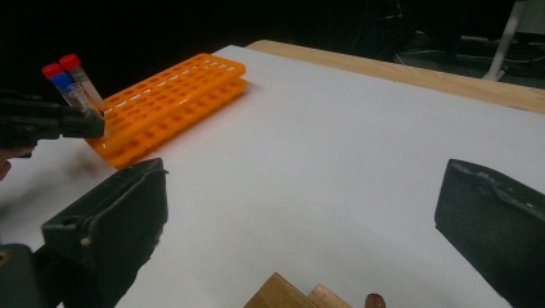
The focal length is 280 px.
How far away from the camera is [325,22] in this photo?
1496 millimetres

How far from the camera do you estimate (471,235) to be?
0.246 ft

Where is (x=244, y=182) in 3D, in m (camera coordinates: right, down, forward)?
(-0.030, 0.033, 0.311)

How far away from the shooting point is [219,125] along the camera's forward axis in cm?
40.7

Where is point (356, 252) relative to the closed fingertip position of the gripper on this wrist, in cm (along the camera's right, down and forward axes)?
(6.1, 7.5, 11.8)

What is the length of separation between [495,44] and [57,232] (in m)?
2.33

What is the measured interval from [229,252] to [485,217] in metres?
0.21

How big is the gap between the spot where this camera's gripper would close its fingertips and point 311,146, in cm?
22.9

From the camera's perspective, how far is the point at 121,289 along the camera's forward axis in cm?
6.5

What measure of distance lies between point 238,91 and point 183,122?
10.4 centimetres

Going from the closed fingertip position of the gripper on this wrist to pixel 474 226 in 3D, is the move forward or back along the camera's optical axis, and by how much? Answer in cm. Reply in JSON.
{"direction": "back", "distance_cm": 3.9}

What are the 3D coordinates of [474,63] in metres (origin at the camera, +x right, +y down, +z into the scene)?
(1.190, -0.529, 1.624)

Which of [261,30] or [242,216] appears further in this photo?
[261,30]

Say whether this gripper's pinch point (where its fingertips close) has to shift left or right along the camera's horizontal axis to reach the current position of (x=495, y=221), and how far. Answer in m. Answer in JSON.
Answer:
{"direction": "right", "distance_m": 0.046}

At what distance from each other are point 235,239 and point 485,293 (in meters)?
0.19

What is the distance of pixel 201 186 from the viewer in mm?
317

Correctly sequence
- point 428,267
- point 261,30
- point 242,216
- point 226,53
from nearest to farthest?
point 428,267 < point 242,216 < point 226,53 < point 261,30

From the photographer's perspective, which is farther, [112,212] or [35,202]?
[35,202]

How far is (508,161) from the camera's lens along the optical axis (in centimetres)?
27.5

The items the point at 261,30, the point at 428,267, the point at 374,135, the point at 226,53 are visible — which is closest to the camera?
the point at 428,267

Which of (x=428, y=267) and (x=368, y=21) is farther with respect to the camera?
(x=368, y=21)

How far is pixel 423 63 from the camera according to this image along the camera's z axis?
171.4cm

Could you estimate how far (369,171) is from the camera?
0.29m

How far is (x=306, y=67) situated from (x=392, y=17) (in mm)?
1487

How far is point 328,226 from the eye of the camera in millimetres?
253

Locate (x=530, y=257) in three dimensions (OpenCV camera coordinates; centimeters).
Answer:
(5.7, 2.3, 6.1)

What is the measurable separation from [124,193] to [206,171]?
0.27 m
